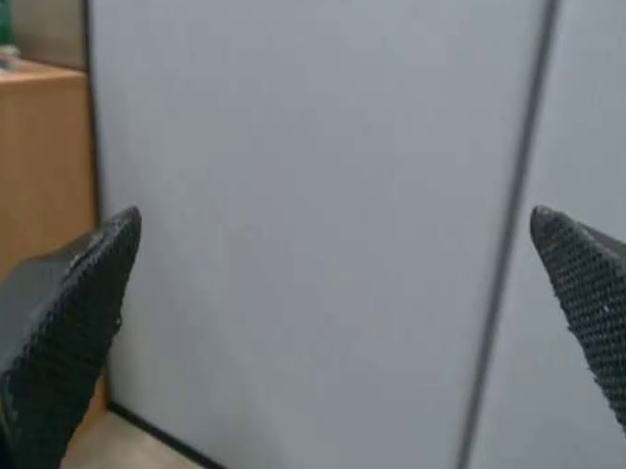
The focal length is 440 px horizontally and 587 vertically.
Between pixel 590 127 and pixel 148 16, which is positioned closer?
pixel 590 127

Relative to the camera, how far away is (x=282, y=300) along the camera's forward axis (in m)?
0.535

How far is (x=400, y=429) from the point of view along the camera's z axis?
51.8cm

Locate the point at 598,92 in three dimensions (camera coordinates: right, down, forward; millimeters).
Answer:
(240, -90, 377)

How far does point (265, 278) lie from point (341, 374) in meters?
0.124

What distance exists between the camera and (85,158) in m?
0.608

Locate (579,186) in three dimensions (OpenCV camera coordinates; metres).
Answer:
(0.230, -0.032, 0.387)

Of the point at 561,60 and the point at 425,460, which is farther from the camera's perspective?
the point at 425,460

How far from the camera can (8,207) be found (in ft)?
1.702

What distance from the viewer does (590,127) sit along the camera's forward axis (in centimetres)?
38.1

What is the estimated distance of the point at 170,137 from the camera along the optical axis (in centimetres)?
55.6

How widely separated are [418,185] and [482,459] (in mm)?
232

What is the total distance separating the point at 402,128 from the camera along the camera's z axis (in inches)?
17.07

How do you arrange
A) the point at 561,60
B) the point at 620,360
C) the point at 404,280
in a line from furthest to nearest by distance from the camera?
the point at 404,280
the point at 561,60
the point at 620,360

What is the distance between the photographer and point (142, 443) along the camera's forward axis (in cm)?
70.8

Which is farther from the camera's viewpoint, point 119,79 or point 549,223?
point 119,79

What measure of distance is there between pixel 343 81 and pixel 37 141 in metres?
0.389

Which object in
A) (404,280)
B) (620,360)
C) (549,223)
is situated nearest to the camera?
(620,360)

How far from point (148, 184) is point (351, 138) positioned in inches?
11.69

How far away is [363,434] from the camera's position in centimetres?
53.9

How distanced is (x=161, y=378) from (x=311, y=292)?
0.974 ft

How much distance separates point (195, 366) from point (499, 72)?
0.476 meters

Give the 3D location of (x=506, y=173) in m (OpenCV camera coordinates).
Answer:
(0.174, -0.042, 0.405)
